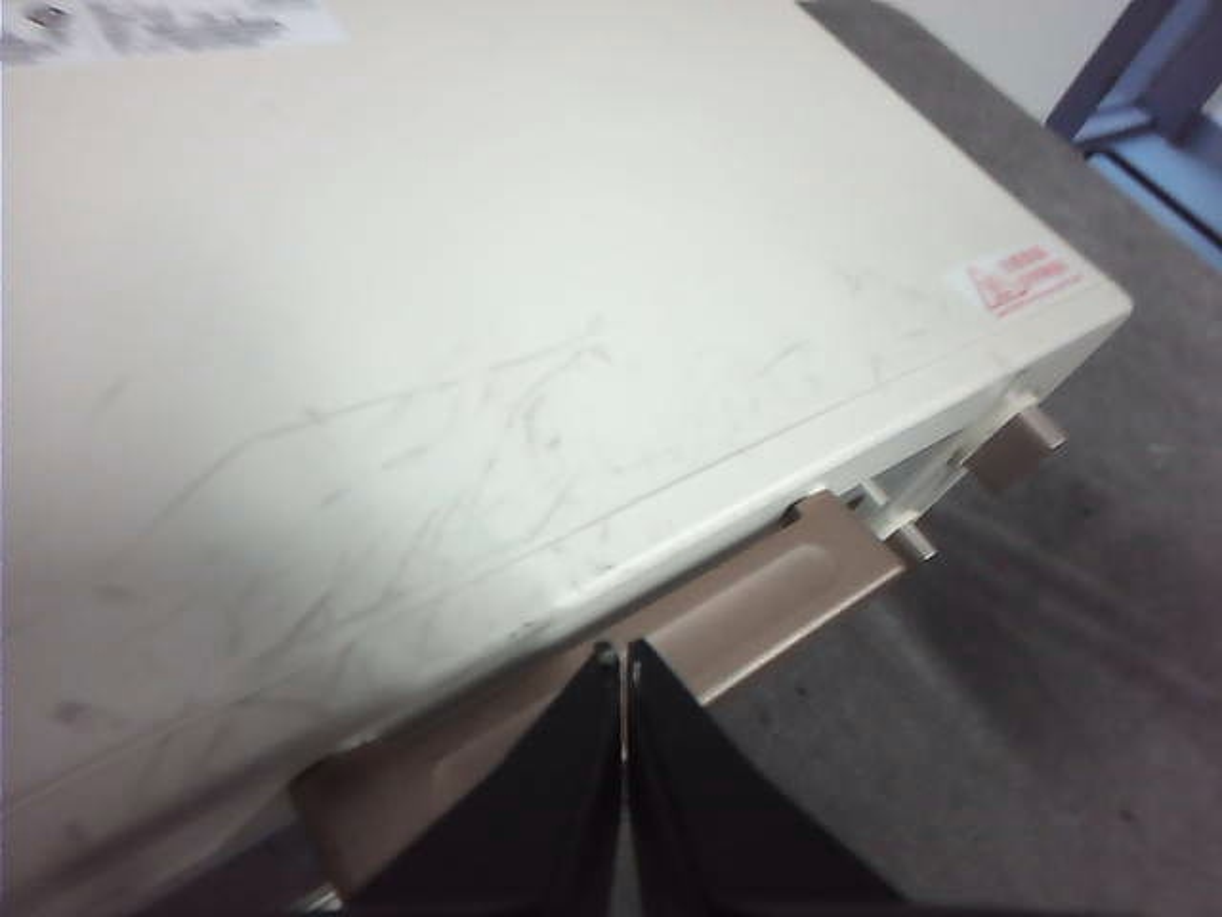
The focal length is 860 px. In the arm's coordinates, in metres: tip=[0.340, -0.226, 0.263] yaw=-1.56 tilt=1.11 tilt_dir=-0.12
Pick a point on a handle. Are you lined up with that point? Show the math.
Handle: pixel (783, 604)
Going straight down, the gripper lands at: (592, 747)
Gap right in the picture: about 0.043 m
Gap up in the picture: about 0.040 m
Picture right, in the arm's axes = (cos(yaw), sin(yaw)) = (cos(-1.56), sin(-1.56)) = (0.011, -1.000)
Picture up, in the arm's axes = (-sin(yaw), cos(yaw)) = (1.000, 0.011)
Move = gap right * picture right + gap up * picture up = 0.043 * (0.011, -1.000) + 0.040 * (1.000, 0.011) = (0.040, -0.043) m
Goal = tip + move = (0.340, -0.226) + (0.040, -0.043) = (0.380, -0.269) m
Distance to move = sqrt(0.040^2 + (-0.043)^2) = 0.059 m
Lined up (within 0.02 m)? 0.059 >= 0.02, so no
